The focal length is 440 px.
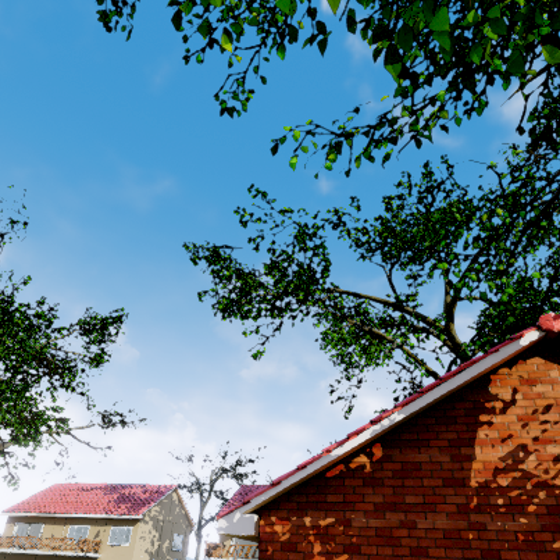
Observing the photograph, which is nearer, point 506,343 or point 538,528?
point 538,528

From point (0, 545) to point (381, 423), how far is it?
40273mm

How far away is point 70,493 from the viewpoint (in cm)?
4040

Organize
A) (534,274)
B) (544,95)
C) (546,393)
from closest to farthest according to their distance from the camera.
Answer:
(544,95), (546,393), (534,274)

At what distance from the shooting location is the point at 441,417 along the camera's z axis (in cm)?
724

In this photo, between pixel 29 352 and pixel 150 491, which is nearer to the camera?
pixel 29 352

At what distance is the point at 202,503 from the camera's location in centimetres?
6446

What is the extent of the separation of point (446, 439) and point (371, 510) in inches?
66.4

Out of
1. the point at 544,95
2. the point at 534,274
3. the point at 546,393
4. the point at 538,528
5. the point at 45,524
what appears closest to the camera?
the point at 544,95

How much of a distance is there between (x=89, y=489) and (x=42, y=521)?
497 centimetres

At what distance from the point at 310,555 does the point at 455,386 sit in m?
3.57

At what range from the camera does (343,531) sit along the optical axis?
659 cm

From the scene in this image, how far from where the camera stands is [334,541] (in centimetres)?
655

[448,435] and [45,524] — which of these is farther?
[45,524]

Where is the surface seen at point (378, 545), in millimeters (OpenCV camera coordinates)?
(1519, 4094, 6367)

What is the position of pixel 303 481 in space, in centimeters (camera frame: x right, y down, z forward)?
(41, 342, 714)

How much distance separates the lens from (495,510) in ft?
20.5

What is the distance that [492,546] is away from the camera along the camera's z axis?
19.7 ft

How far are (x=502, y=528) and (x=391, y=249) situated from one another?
25006mm

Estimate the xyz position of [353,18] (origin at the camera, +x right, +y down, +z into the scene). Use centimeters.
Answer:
(95, -325, 603)

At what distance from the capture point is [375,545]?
6.37 metres

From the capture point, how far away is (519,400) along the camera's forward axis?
7.09m

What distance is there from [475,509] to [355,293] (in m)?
29.5
